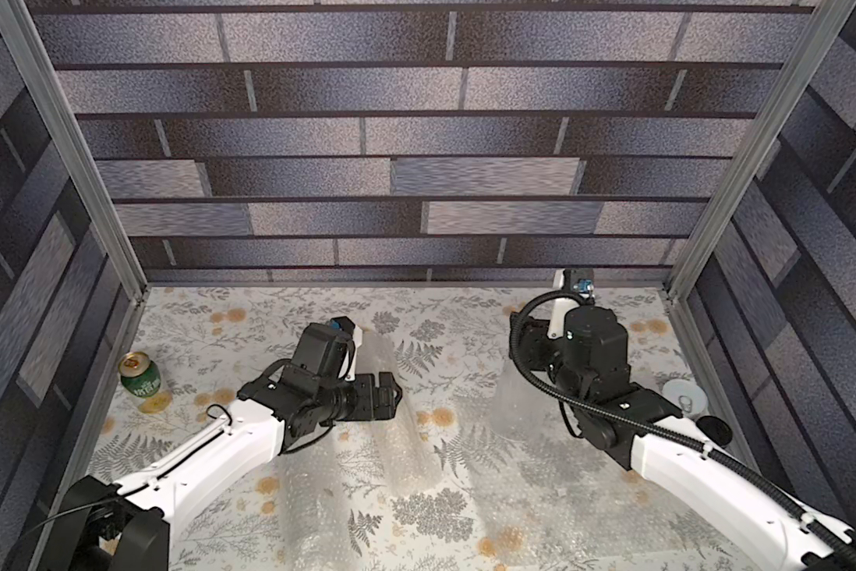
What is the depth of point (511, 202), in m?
1.124
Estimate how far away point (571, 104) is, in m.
0.970
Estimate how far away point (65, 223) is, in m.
1.009
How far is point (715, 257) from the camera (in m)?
1.161
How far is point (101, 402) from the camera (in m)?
1.110
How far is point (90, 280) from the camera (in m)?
1.094
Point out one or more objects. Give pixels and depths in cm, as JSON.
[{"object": "green beverage can", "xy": [141, 376], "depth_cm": 95.4}]
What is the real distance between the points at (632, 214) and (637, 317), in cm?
21.3
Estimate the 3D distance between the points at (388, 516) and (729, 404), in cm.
71.4
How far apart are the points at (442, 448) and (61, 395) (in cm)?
67.5
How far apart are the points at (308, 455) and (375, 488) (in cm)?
13.0
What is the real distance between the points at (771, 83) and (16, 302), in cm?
125.5
